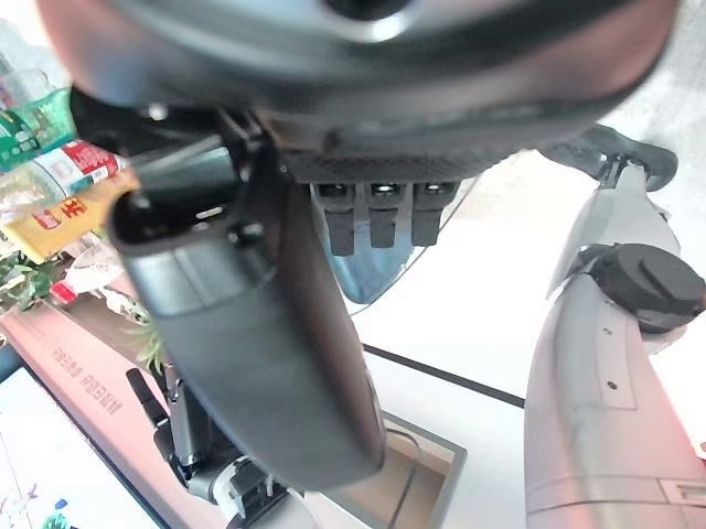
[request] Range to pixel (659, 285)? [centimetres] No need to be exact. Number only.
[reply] 28
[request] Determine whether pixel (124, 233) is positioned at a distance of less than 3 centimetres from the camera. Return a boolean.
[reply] false
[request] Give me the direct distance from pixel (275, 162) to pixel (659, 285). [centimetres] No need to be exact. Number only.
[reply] 35
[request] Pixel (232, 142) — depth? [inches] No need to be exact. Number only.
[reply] 2
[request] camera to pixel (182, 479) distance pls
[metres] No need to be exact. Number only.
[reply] 0.30
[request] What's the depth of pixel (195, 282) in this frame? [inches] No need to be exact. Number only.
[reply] 2
